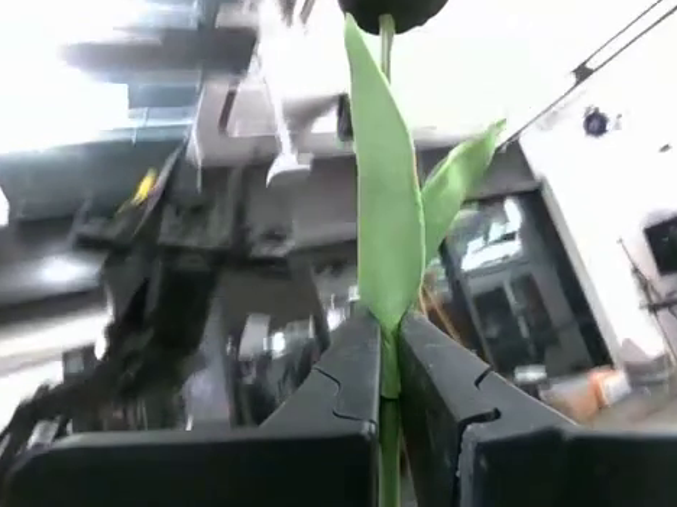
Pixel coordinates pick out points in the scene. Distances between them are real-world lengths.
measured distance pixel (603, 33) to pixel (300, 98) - 2.0 metres
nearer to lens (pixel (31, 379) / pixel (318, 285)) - pixel (31, 379)
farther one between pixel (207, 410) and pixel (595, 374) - pixel (595, 374)
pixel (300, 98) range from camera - 3.5 metres
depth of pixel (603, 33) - 2.5 metres
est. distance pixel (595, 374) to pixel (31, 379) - 4.9 metres
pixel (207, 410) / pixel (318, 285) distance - 2.8 metres
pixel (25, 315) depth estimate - 3.2 metres
